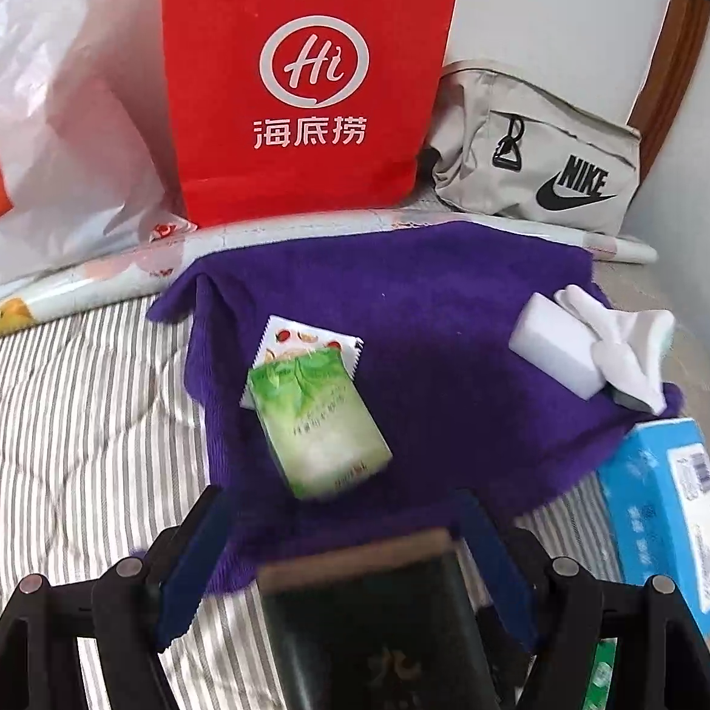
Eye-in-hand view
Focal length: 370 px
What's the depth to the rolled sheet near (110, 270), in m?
Roughly 0.224m from the viewpoint.

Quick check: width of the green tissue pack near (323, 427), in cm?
Something like 5.4cm.

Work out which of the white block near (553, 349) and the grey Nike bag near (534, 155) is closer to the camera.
The white block is the nearer one.

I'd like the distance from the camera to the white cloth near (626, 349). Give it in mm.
211mm or so.

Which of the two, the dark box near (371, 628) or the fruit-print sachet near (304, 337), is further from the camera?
Farther: the fruit-print sachet

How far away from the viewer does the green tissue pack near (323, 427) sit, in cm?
Roughly 18.5cm.

